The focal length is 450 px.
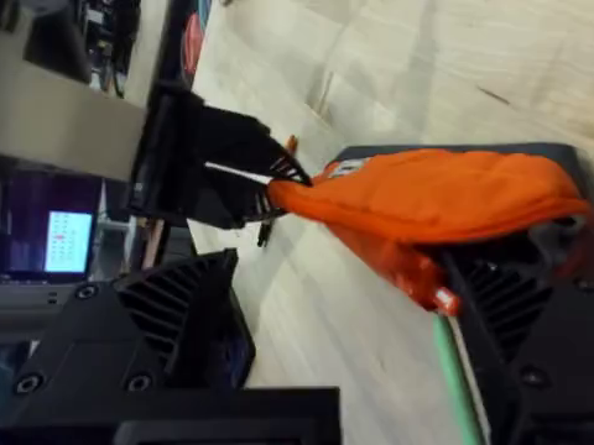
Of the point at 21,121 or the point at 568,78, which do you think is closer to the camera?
the point at 568,78

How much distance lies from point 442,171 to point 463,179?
1.7 centimetres

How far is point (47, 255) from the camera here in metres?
2.079

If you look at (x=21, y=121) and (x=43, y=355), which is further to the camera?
(x=21, y=121)

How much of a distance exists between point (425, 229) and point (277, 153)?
18.1 centimetres

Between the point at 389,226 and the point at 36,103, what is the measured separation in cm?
21.9

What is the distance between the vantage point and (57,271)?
2.117 m

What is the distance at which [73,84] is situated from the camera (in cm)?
29.1

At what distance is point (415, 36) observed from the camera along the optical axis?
346mm

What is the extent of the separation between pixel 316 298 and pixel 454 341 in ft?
0.609

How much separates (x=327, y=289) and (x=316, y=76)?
23.1 centimetres

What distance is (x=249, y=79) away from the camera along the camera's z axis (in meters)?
0.680

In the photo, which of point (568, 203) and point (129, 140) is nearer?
point (568, 203)

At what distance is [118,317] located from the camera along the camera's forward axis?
135mm

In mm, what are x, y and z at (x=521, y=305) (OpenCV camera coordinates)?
(68, 25, 133)

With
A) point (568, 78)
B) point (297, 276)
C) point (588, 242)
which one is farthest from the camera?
point (297, 276)

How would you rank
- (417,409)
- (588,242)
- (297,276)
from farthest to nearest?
(297,276)
(417,409)
(588,242)

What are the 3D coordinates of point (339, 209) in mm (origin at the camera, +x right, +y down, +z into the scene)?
(23, -7, 242)

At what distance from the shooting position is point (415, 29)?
0.347 metres

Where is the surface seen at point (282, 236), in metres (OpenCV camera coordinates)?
(-0.016, 0.016, 0.528)

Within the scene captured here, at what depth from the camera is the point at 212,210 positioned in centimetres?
34.3

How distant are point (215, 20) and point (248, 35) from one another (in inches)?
8.31

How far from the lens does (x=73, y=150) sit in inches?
11.89
